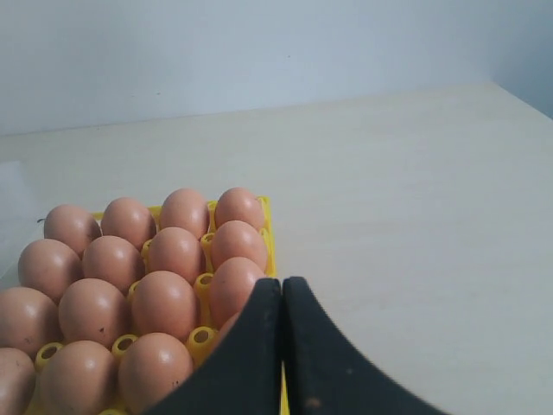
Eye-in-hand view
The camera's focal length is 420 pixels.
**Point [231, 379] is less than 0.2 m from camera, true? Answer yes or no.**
Yes.

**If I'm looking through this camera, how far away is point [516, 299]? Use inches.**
Estimated at 13.2 in.

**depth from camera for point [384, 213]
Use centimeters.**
Roughly 43.8 cm from the viewpoint.

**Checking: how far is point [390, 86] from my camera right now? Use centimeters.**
I'd estimate 69.7 cm.

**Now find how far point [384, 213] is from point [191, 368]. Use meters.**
Roughly 0.263 m in a straight line.

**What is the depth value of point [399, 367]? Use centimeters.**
Maybe 29.4 cm.

